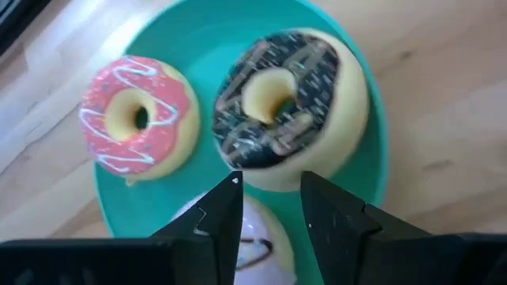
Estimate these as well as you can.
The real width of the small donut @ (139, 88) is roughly 3.2 inches.
